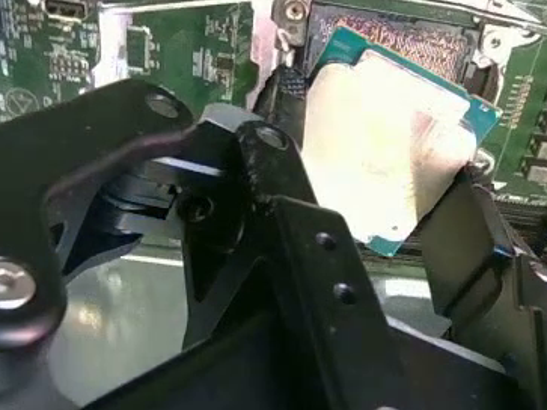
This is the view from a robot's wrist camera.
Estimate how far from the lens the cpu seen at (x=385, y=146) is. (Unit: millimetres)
141mm
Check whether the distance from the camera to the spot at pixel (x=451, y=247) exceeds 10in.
no
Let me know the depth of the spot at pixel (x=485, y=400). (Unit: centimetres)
8.2cm
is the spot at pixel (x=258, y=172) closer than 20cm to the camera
yes
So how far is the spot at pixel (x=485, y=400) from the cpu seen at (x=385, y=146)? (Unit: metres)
0.072m
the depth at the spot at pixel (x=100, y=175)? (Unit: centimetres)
8.7cm
